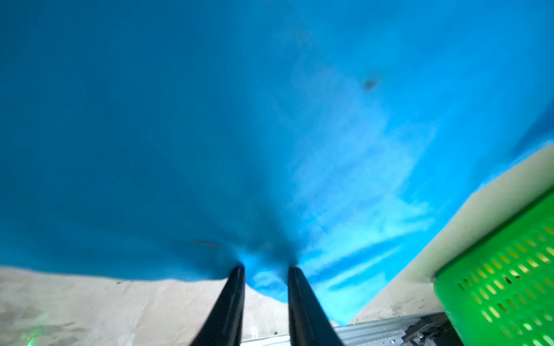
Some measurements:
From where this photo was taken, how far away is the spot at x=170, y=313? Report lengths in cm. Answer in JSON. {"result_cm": 12.2}
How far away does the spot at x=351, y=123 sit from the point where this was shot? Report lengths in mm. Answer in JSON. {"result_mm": 64}
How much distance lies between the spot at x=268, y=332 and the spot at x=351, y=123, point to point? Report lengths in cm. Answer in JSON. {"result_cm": 20.2}
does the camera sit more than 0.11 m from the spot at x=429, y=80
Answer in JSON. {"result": false}
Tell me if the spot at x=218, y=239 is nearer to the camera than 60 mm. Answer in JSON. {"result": false}
